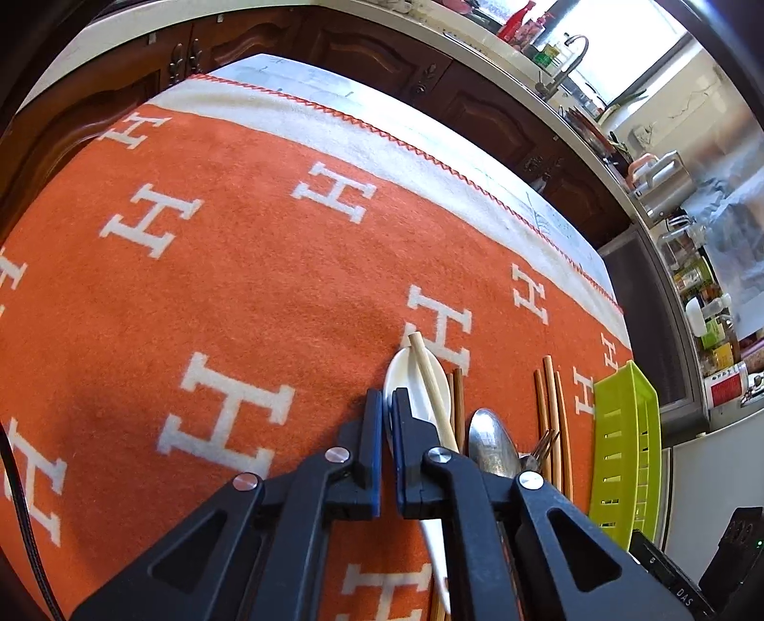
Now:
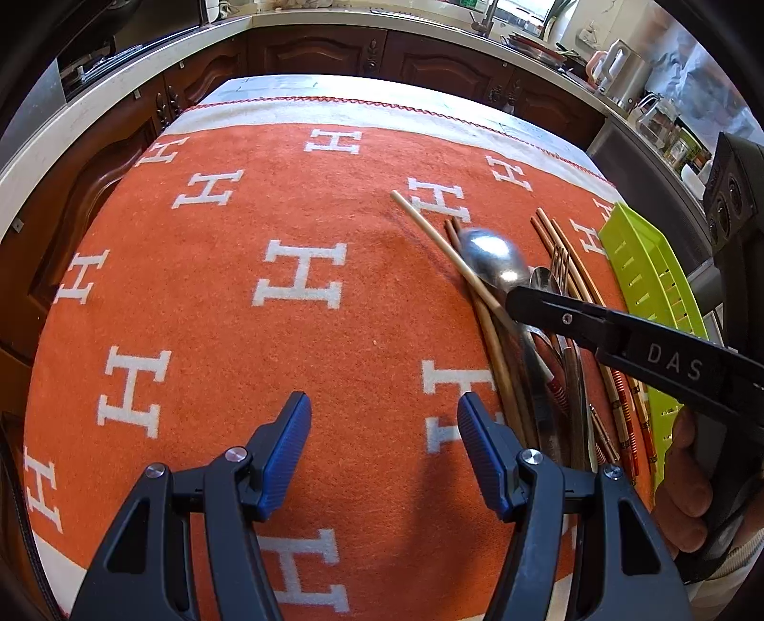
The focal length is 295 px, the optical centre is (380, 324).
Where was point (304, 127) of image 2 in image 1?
[307, 154]
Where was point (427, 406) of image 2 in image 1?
[341, 605]
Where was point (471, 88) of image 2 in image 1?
[510, 150]
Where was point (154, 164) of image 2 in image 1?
[116, 145]
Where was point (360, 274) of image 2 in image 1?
[301, 445]
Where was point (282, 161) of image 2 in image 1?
[254, 204]
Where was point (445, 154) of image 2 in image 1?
[467, 252]
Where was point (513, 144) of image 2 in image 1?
[543, 248]
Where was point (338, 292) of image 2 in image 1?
[266, 466]
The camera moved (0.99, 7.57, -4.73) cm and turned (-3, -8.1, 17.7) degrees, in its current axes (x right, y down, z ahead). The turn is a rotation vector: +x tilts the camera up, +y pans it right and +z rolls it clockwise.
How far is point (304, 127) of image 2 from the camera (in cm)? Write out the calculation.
Match in image 1: (307, 154)
Lens distortion: too large to triangulate
Estimated depth: about 22.7 cm
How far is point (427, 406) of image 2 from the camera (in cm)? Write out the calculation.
Match in image 1: (341, 605)
Lens distortion: too large to triangulate
Estimated depth: about 13.5 cm
